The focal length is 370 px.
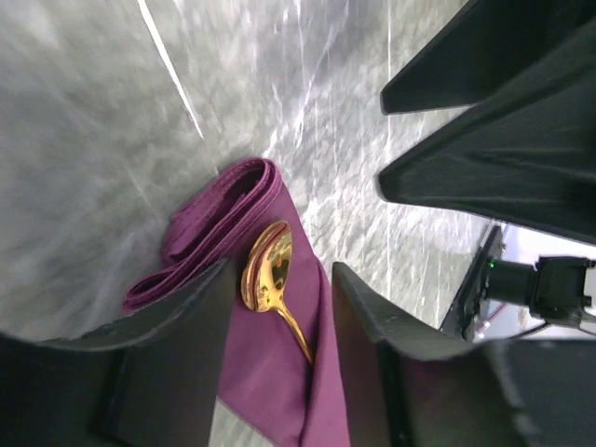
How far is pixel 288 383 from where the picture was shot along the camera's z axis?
0.675 ft

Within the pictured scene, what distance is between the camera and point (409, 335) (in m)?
0.076

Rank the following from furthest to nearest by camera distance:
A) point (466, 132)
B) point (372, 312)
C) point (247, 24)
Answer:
point (247, 24) → point (466, 132) → point (372, 312)

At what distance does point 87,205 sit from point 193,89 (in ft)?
0.212

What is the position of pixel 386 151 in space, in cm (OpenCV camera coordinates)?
(7.1, -5.9, 28.9)

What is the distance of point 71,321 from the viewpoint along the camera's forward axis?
0.420 ft

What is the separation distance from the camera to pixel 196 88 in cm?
15.6

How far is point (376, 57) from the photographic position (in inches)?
10.39

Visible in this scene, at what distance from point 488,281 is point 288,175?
17.36 inches

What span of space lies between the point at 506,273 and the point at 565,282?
7.3 centimetres

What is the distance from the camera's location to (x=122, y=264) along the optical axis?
0.458ft

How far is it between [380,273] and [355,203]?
0.245 ft

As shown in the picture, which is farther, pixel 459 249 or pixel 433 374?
pixel 459 249

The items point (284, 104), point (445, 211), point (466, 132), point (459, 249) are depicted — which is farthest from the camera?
point (459, 249)

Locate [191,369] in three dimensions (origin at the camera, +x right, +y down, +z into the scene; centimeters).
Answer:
(-2.5, 3.4, 8.5)

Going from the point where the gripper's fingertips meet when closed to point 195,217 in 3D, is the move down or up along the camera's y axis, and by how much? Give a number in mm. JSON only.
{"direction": "up", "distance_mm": 21}

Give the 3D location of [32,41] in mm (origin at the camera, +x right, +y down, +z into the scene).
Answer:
(-81, -57, 111)

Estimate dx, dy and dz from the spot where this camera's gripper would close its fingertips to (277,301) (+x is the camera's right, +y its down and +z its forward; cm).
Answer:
(-0.3, 2.0, 3.3)

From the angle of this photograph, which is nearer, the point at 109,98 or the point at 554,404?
the point at 554,404

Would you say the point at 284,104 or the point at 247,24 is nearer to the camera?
the point at 247,24

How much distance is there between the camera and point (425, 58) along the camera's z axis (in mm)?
167

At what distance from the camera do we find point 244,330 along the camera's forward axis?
0.176 meters

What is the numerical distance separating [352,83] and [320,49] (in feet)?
0.123

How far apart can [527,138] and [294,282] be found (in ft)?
0.430

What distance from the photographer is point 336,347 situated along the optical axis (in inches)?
8.95

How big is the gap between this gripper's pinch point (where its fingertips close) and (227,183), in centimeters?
4.7

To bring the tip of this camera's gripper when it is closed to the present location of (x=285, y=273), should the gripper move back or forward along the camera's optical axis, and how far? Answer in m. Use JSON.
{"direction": "forward", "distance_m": 0.028}
